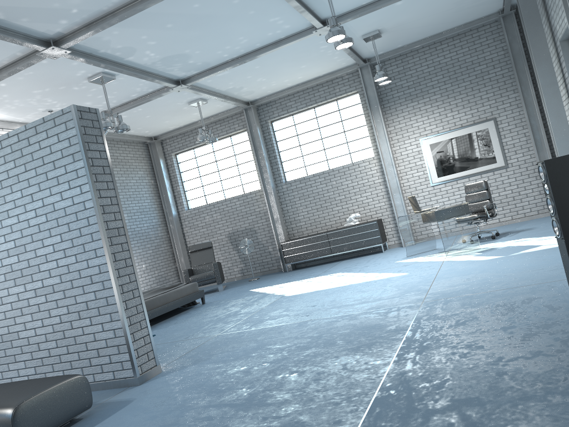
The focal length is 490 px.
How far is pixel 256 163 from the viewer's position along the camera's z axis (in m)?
11.4

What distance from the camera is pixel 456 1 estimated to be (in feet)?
27.2

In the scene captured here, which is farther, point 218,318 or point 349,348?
point 218,318

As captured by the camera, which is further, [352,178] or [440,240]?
[352,178]

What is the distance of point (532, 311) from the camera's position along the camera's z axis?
3.58m

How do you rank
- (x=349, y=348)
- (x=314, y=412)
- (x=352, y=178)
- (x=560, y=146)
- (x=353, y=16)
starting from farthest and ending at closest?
(x=352, y=178) → (x=353, y=16) → (x=560, y=146) → (x=349, y=348) → (x=314, y=412)

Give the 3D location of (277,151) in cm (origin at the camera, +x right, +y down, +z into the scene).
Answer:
(-16, -146, 1160)

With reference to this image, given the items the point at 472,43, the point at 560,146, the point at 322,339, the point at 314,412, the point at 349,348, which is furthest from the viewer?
the point at 472,43

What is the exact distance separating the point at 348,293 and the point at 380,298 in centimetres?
89

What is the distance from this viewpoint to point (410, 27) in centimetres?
901

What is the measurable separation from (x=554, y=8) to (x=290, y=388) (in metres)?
5.70

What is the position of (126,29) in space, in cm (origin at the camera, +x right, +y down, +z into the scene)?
(-205, -239, 642)

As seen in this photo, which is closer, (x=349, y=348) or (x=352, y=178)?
(x=349, y=348)

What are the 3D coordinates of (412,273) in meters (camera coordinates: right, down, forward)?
(1.71, 0.81, 6.60)

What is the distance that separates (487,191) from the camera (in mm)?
8307

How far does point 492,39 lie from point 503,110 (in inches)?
55.1

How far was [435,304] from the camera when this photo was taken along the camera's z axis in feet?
14.9

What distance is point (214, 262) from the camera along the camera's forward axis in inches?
435

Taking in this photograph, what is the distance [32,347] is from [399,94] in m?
8.33

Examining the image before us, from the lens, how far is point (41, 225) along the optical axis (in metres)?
4.53

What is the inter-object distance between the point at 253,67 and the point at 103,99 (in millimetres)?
2756

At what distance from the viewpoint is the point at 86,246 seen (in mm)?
4348

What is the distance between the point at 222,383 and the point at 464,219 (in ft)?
16.3
